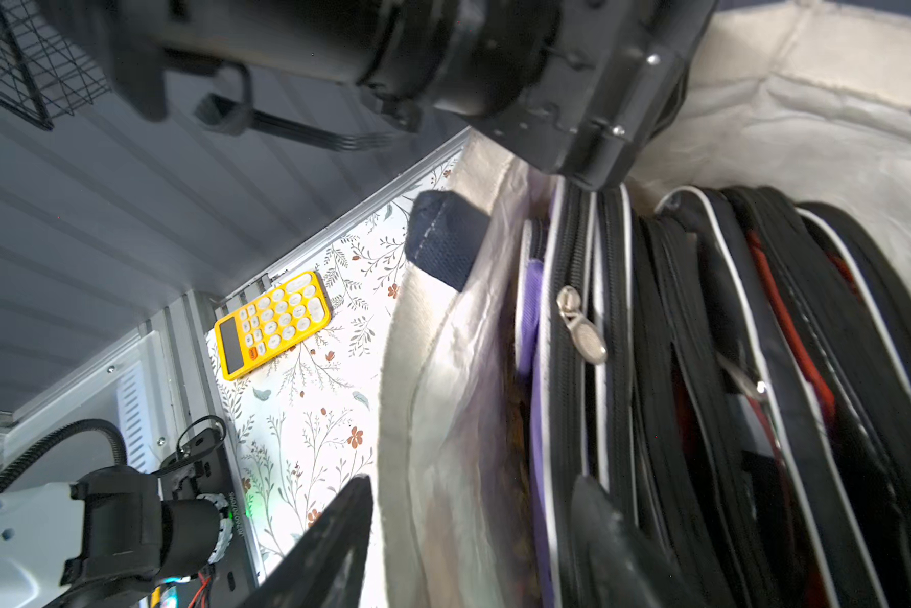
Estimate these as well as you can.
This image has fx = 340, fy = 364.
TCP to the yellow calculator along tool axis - 30.3 cm
